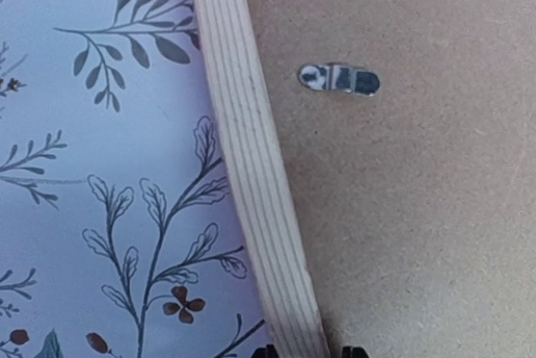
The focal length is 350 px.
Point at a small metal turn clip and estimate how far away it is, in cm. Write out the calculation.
Pixel: (325, 77)
Edge pixels: (298, 73), (380, 83)
Apparent size = √((380 - 298)² + (83 - 73)²) = 83 px
Real size ≈ 2.4 cm
Depth = focal length × real size / apparent size = 350 × 2.4 / 83 = 10.1 cm
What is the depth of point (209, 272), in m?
0.102
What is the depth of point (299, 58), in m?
0.098
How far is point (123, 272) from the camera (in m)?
0.095
